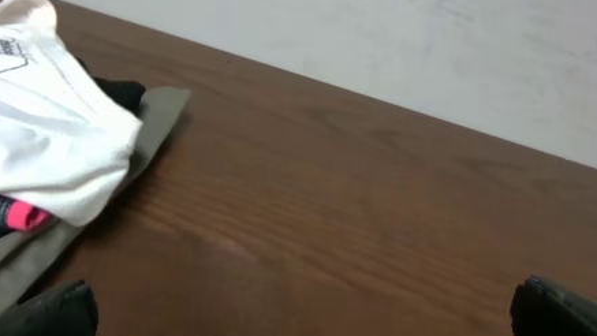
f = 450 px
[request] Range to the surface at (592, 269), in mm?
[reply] 422 mm.
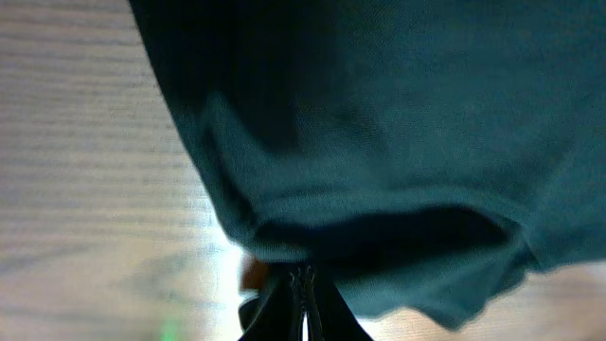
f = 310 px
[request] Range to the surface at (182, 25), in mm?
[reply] 92 mm.
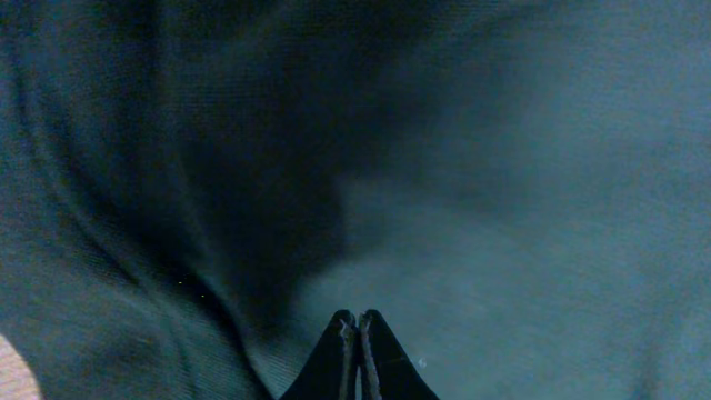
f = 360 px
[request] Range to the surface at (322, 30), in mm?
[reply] 105 mm.
